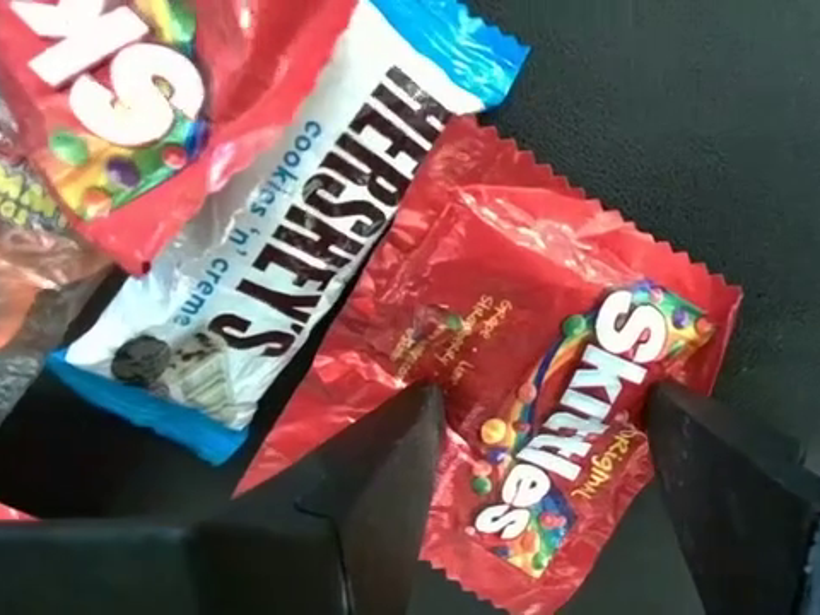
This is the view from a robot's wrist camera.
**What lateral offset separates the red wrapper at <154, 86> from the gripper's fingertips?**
Left: 5 cm

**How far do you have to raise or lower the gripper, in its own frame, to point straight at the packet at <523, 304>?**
Up: 2 cm

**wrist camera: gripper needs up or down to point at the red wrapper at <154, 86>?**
Up

